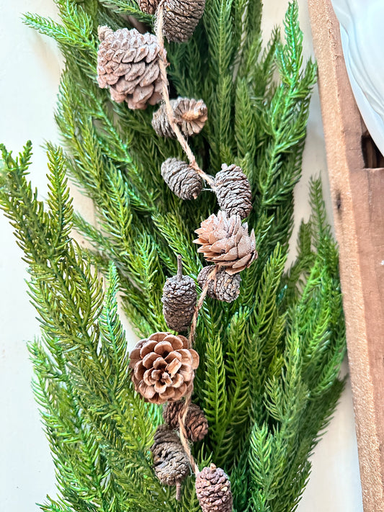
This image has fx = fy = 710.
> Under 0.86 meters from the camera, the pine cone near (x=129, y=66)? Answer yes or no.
Yes
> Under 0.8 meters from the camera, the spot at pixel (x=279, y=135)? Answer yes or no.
Yes
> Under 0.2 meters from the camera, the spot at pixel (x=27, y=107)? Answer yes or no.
No
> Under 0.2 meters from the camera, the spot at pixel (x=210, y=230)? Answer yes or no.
No
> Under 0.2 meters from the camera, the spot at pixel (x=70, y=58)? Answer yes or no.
No
